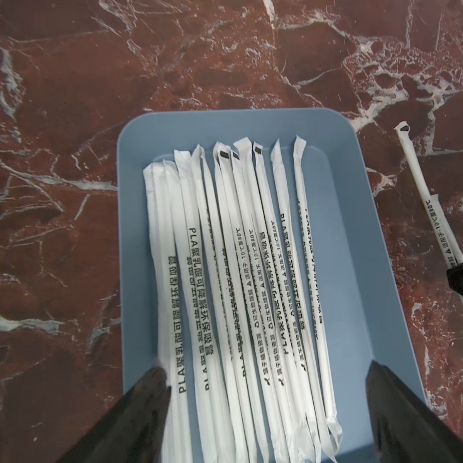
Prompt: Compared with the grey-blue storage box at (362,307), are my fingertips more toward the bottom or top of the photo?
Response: bottom

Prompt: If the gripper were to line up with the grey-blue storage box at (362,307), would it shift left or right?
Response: right

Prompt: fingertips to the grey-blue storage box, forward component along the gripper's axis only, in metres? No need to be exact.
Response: ~0.11m

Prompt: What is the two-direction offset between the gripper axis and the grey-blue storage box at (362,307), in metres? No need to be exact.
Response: right 0.08m, down 0.07m

